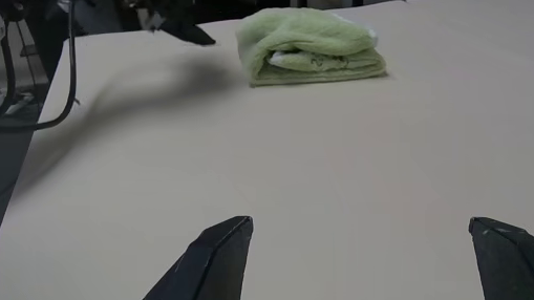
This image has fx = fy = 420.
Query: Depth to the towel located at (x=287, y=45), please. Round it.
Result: approximately 48 cm
